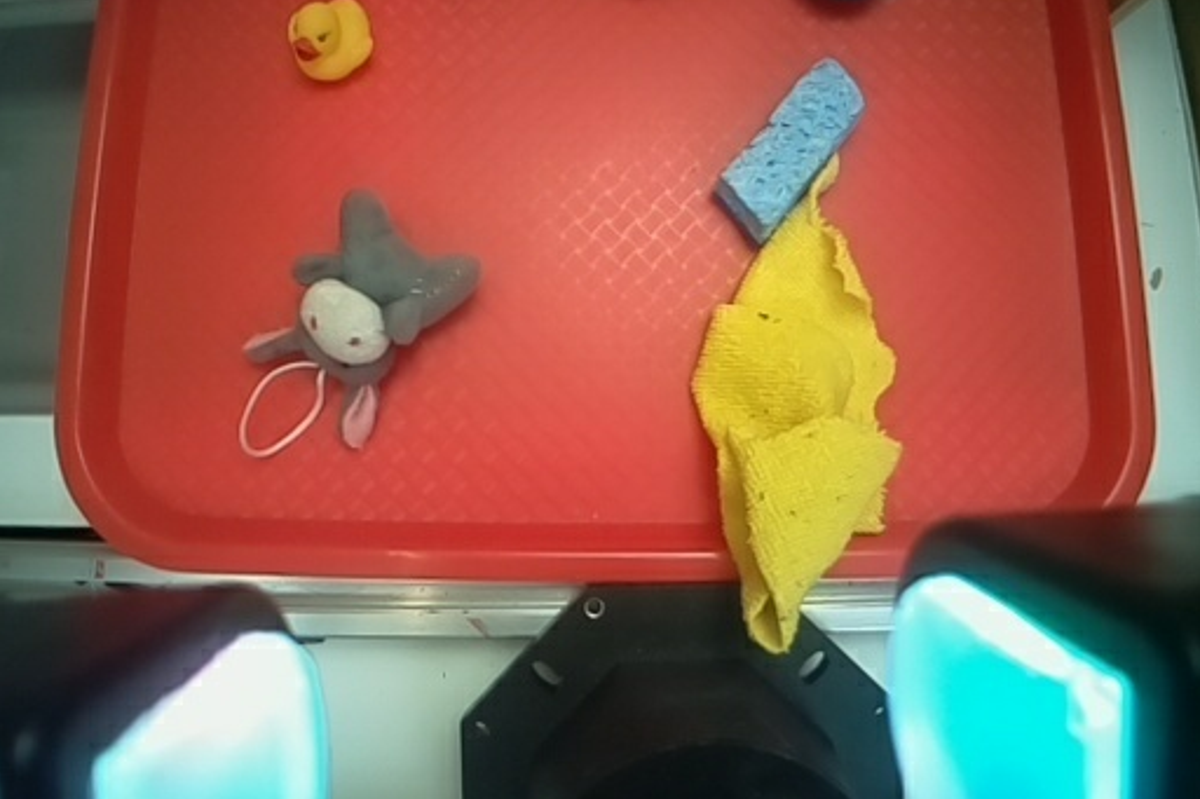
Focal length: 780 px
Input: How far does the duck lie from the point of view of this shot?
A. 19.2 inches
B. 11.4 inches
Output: B.
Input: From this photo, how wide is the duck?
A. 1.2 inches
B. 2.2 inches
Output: A.
